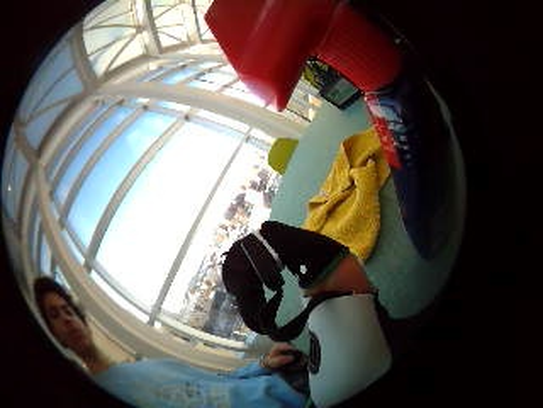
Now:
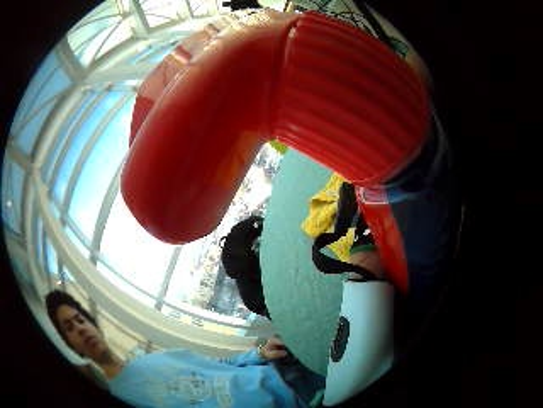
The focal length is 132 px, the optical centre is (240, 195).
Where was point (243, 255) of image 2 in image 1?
[244, 270]
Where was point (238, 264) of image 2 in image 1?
[238, 278]
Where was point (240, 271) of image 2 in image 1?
[240, 287]
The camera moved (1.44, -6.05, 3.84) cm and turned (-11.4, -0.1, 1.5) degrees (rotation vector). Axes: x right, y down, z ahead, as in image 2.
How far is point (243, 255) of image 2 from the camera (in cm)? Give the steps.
Same point in image 1: (244, 270)
Lens distortion: too large to triangulate
Estimated depth ~ 74.2 cm
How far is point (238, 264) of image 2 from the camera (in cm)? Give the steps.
Same point in image 1: (238, 278)
Lens distortion: too large to triangulate
Estimated depth ~ 72.3 cm
